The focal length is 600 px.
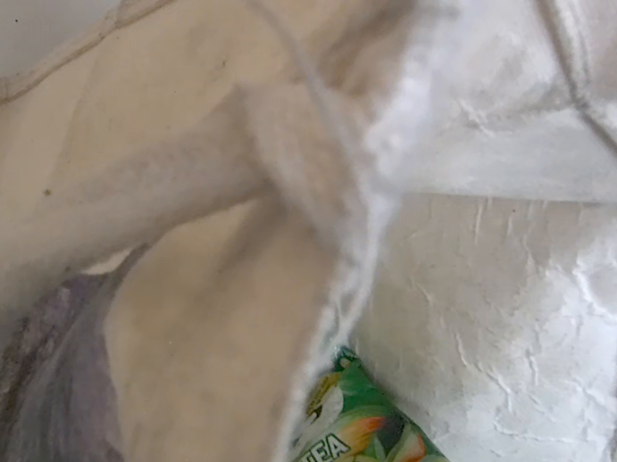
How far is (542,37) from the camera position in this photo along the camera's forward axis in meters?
0.15

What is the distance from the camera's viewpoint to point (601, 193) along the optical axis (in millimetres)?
210

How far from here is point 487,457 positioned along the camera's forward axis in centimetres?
31.0

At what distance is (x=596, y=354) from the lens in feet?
0.87

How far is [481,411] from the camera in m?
0.30

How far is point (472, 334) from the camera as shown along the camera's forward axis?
283mm

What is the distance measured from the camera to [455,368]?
0.969ft

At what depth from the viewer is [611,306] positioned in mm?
252

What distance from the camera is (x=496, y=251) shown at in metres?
0.26
